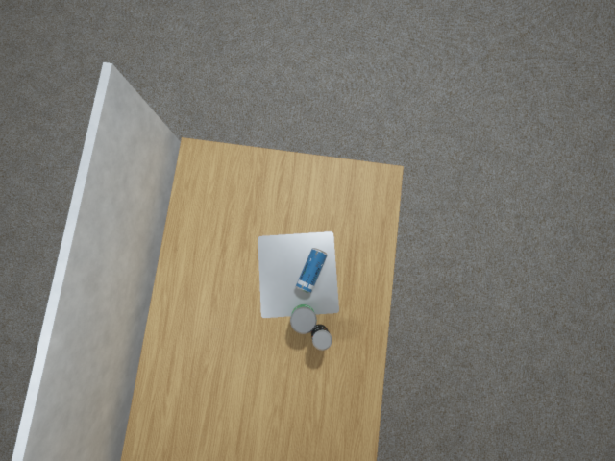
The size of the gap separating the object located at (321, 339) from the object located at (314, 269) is 9.6 cm.
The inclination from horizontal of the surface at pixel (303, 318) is 0°.
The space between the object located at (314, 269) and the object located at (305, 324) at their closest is 3.5 cm.
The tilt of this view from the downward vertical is 8°.
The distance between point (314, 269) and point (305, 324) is 16.6 cm.
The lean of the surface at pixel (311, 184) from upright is 90°.
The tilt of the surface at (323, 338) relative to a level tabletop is 1°.
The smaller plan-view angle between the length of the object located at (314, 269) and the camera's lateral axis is 67°.
